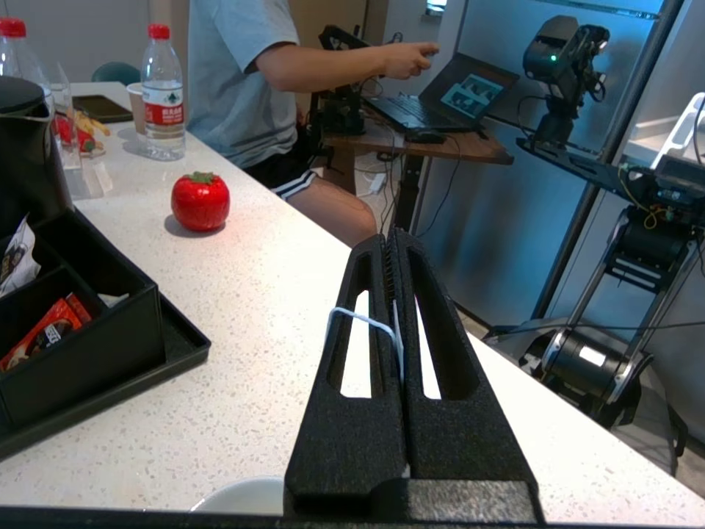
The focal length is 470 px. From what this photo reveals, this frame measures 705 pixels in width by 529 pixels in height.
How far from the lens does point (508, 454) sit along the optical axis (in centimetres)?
7.2

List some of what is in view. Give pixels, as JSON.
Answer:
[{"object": "string", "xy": [368, 320]}]

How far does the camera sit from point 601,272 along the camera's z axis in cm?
109.6

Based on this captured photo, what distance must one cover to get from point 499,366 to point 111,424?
352 millimetres

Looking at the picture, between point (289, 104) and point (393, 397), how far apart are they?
134.7 centimetres

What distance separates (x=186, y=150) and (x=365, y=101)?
29.22 inches

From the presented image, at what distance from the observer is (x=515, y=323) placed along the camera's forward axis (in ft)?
5.568

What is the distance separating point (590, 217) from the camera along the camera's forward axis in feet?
4.658

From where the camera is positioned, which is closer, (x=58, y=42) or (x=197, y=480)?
(x=197, y=480)

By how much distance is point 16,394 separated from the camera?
0.318 metres

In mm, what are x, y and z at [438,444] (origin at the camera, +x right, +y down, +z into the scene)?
(13, 28, 73)

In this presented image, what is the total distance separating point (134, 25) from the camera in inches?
80.11

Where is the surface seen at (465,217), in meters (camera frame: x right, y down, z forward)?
(0.413, -0.174, 1.732)

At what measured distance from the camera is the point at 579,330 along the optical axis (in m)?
1.149

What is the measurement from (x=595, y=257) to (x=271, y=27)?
44.20 inches

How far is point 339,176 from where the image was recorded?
1.408 metres

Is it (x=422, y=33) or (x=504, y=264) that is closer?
(x=504, y=264)

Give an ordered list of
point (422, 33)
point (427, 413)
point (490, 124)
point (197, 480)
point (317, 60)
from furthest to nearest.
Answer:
point (422, 33) → point (490, 124) → point (317, 60) → point (197, 480) → point (427, 413)
